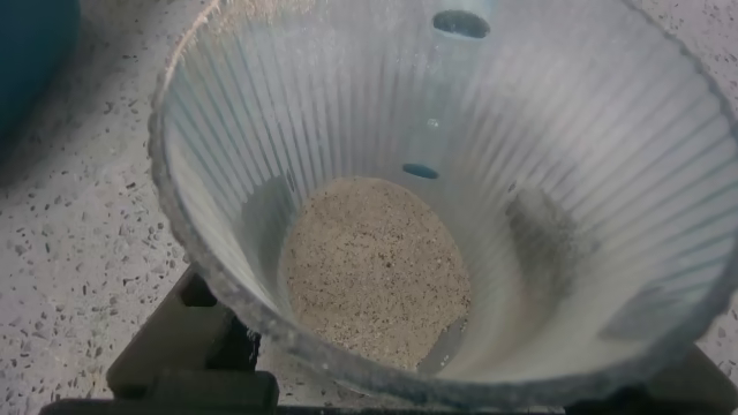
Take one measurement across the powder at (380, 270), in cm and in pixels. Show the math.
Real size ≈ 7.9 cm
Edges: (292, 230), (467, 310)
Size in the image = √((467 − 292)² + (310 − 230)²) = 192 px
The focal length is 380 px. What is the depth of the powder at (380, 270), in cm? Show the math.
Depth = focal length × real size / size in the image = 380 × 7.9 / 192 = 15.6 cm
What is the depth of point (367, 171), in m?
0.164
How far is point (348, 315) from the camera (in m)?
0.148
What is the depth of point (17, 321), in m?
0.141
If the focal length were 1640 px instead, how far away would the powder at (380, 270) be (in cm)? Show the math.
Depth = focal length × real size / size in the image = 1640 × 7.9 / 192 = 67.5 cm
